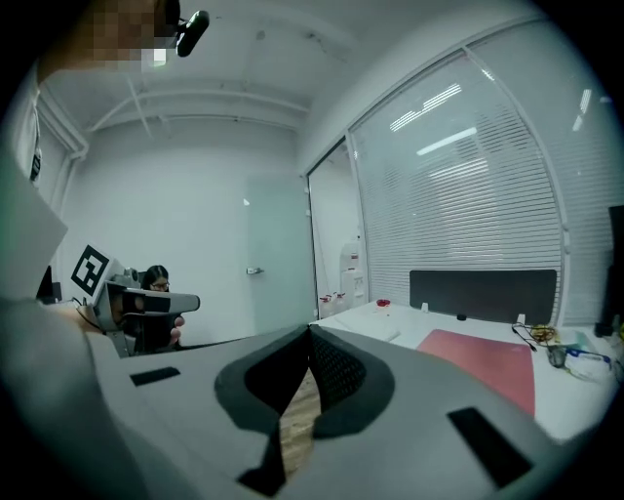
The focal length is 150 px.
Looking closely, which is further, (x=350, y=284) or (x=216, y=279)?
(x=350, y=284)

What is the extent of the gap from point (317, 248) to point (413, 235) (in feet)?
4.592

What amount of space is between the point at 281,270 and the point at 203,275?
3.221 feet

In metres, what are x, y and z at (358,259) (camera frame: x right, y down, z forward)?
(0.760, 0.124, 2.338)

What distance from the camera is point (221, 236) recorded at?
5.436 feet

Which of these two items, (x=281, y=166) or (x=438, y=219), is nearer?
(x=438, y=219)

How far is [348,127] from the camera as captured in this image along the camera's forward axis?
3.817 ft

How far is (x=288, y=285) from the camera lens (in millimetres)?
1865

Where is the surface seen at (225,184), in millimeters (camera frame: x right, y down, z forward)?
(-1133, -891, 1681)

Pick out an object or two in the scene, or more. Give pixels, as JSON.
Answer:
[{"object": "mat", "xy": [487, 360]}]

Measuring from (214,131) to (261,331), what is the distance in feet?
9.690

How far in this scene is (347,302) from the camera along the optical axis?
2.230 meters

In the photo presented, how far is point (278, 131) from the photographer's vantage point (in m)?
2.012

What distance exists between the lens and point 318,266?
2.087m

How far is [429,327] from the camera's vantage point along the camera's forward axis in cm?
54.8

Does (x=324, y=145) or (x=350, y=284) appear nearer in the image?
(x=324, y=145)

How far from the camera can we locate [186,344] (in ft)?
4.505

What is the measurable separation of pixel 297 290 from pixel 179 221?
176.0 centimetres
